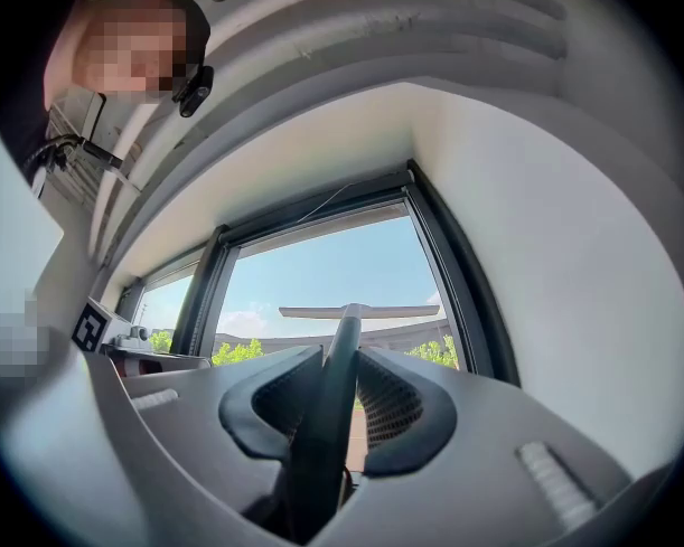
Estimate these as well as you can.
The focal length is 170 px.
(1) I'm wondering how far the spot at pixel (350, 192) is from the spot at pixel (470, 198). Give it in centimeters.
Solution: Approximately 36.7 cm.
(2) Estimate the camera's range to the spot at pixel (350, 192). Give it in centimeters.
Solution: Approximately 51.6 cm.
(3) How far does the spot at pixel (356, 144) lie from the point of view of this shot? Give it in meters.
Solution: Approximately 0.448 m.
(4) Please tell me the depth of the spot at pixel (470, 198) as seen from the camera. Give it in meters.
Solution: Approximately 0.231 m.
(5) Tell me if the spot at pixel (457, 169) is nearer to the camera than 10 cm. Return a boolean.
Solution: False
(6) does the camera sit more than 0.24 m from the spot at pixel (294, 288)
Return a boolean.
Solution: True
